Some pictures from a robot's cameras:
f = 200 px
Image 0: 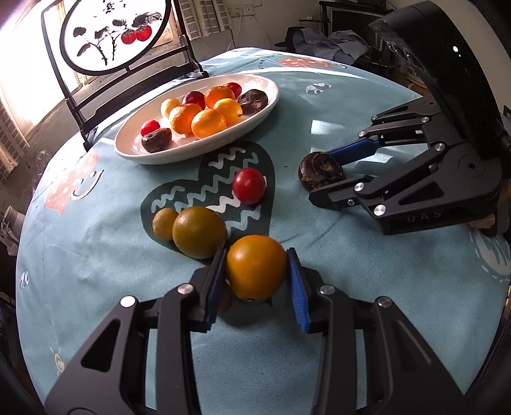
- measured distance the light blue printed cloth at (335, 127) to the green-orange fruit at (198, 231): 19 centimetres.
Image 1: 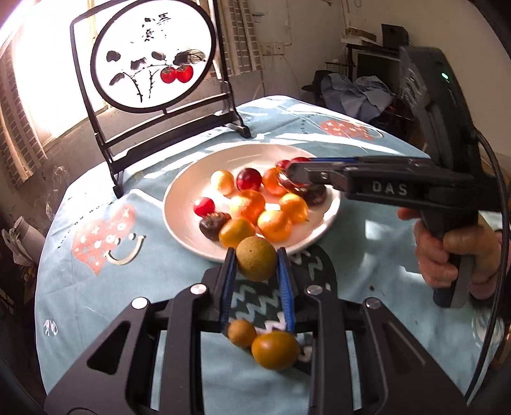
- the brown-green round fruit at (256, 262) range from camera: 11 centimetres.
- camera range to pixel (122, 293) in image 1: 19 centimetres.
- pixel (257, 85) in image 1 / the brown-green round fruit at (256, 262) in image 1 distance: 119 centimetres.
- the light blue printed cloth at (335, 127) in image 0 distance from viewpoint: 21 centimetres.
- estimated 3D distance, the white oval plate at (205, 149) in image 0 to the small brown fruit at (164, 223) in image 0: 8 centimetres.
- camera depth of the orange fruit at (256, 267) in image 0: 10 centimetres.
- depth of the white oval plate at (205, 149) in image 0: 19 centimetres.
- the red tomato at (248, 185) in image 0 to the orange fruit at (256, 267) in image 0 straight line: 7 centimetres.
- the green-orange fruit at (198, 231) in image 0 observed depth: 12 centimetres.
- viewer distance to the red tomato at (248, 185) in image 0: 15 centimetres.
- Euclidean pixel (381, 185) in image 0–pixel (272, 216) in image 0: 9 centimetres.
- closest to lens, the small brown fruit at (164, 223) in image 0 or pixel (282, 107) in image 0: The small brown fruit at (164, 223) in image 0.
